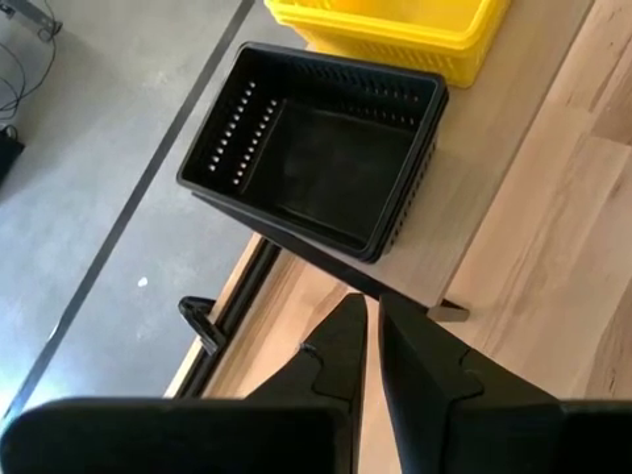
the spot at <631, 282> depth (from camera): 35 centimeters.
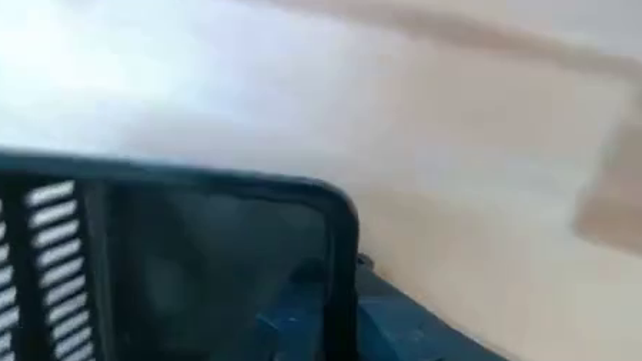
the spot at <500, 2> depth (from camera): 11 centimeters.
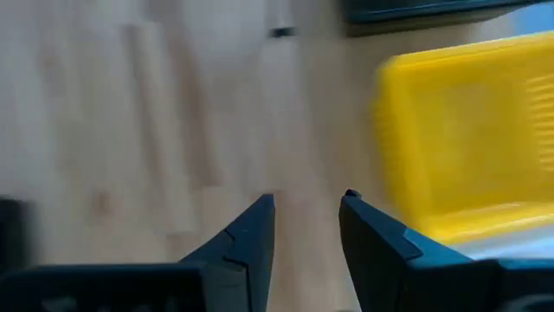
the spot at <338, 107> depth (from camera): 38 centimeters.
